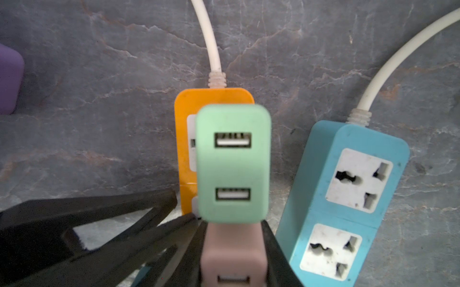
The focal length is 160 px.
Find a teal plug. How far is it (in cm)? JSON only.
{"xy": [233, 128], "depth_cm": 5.2}
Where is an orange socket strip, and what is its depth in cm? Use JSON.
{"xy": [192, 99], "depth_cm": 9.7}
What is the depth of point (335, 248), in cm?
10.8
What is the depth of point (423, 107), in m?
0.125
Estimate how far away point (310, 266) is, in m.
0.111
